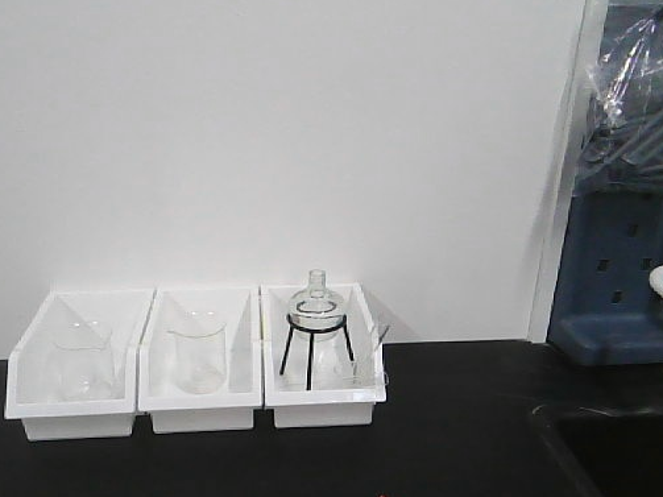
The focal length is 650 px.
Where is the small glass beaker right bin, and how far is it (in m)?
(369, 353), 0.838 m
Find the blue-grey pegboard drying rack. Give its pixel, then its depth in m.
(606, 311), 1.046 m
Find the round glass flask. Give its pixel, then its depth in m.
(310, 307), 0.888 m
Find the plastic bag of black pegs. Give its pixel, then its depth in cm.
(653, 66), 86.9 cm
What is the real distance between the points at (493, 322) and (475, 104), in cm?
35.0
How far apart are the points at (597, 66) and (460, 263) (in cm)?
32.8
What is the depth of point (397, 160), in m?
0.939
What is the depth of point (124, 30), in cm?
84.9
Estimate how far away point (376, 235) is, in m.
0.985
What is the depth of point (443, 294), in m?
1.030
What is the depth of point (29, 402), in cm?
81.7
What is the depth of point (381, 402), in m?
0.823
